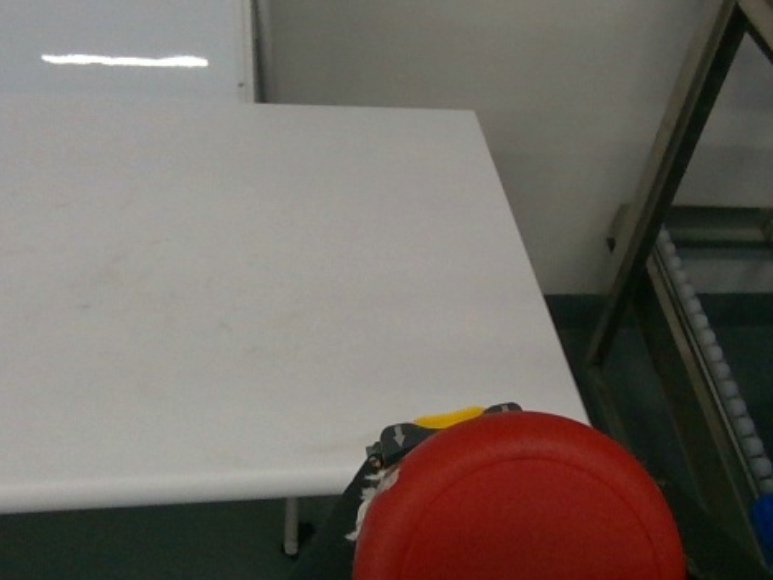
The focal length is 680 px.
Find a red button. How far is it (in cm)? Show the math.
Position in the image: (516, 562)
Edges: (355, 556), (683, 556)
Size in the image = 683 - 355 = 328 px
True size ≈ 3.5 cm
Depth = focal length · true size / size in the image = 680 · 3.5 / 328 = 7.3 cm
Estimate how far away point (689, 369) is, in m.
1.131
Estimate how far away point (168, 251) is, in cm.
55.2
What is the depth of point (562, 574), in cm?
6.7
